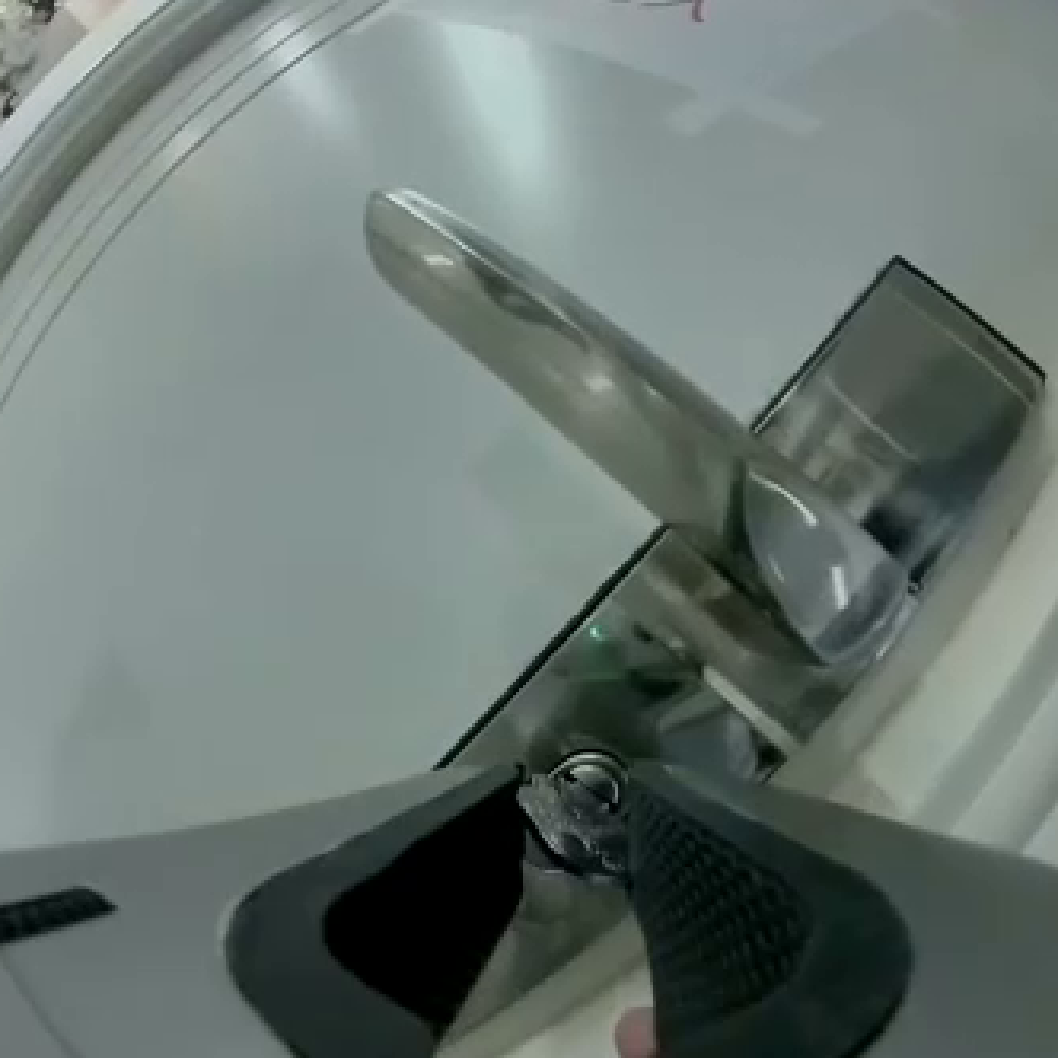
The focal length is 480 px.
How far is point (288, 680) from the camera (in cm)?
14.7
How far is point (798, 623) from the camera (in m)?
0.070
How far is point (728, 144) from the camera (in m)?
0.165
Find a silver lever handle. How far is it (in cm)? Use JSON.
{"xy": [766, 527], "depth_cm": 6.9}
